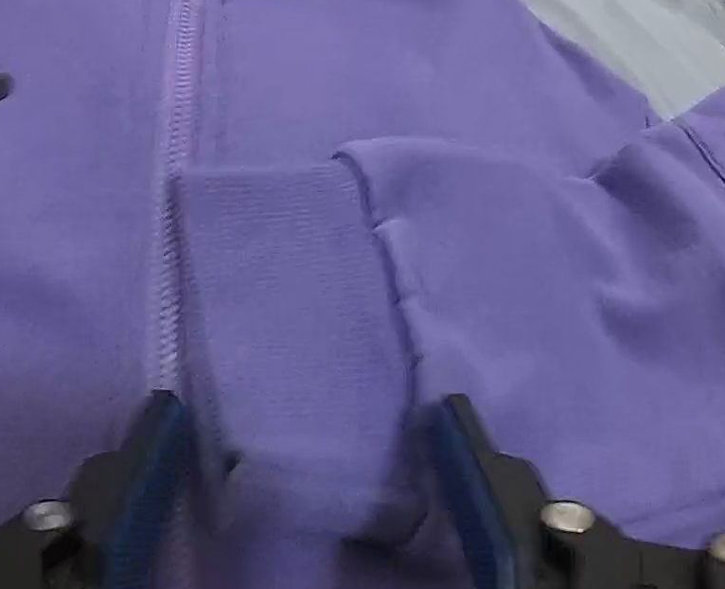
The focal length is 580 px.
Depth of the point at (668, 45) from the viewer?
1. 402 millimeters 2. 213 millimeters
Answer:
1
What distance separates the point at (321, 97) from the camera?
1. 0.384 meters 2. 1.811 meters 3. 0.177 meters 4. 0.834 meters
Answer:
3
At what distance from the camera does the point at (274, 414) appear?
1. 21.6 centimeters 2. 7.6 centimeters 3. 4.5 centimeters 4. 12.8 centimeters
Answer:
4
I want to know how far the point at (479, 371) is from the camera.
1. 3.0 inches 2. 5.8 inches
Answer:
2
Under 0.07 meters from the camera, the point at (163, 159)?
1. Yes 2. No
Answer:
2
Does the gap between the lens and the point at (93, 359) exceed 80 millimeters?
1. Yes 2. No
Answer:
1
